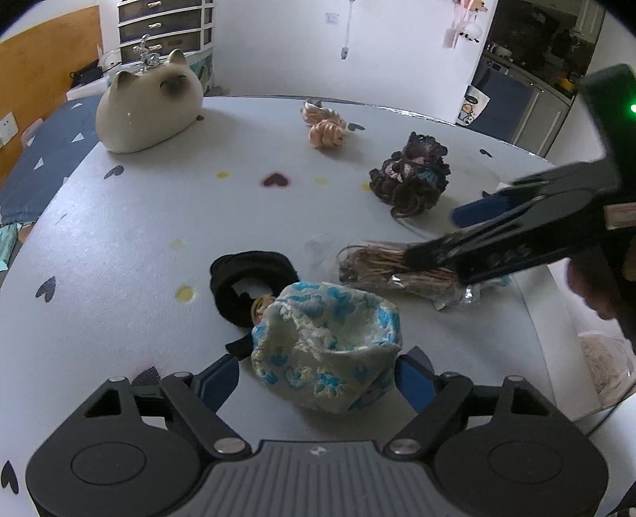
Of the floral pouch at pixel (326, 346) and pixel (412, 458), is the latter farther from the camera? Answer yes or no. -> no
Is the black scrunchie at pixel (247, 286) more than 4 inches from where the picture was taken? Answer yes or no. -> yes
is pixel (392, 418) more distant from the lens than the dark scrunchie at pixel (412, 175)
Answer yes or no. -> no
